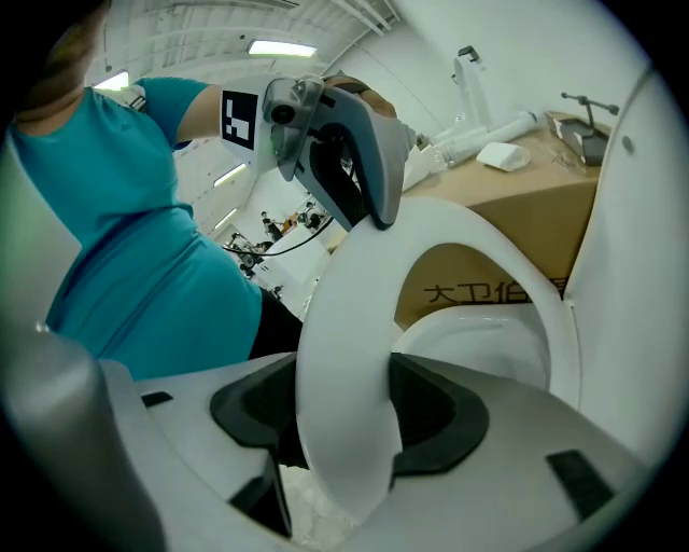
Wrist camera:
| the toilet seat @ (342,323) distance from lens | 88 millimeters |
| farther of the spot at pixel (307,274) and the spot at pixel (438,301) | The spot at pixel (307,274) |
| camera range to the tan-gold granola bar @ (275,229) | Not in the image |
